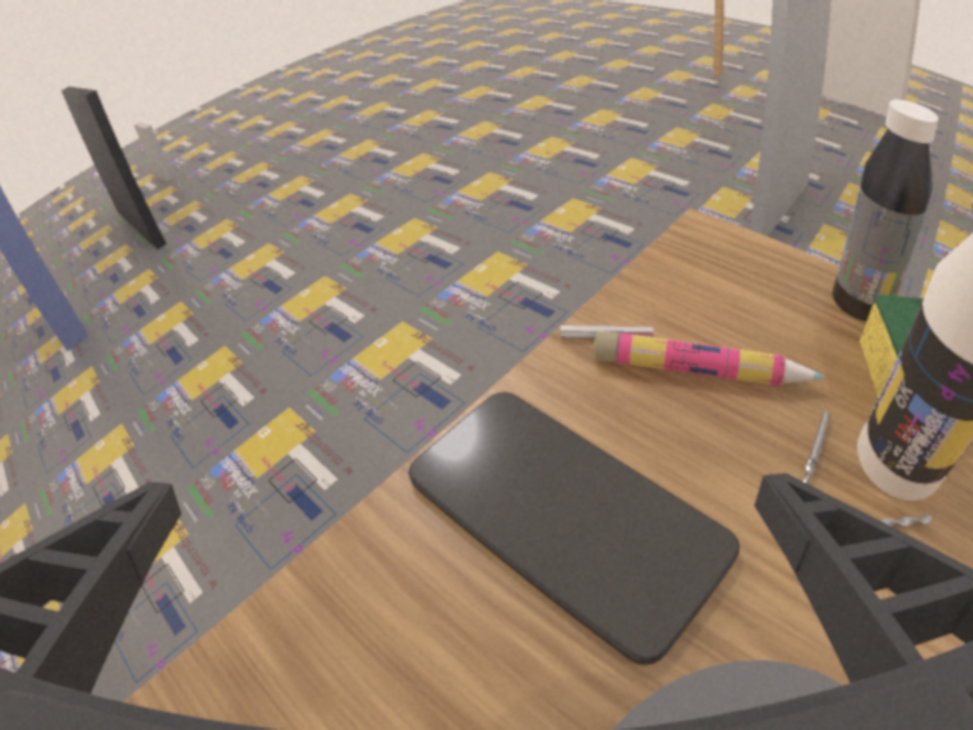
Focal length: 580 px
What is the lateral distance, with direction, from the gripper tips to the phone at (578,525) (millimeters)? right: 50 mm
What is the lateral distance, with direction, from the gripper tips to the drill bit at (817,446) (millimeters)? right: 178 mm
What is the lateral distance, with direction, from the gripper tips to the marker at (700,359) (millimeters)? right: 127 mm
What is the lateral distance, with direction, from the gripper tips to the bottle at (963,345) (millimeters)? right: 192 mm
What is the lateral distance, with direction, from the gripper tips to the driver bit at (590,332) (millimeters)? right: 75 mm
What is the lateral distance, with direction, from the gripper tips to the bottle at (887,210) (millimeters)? right: 239 mm
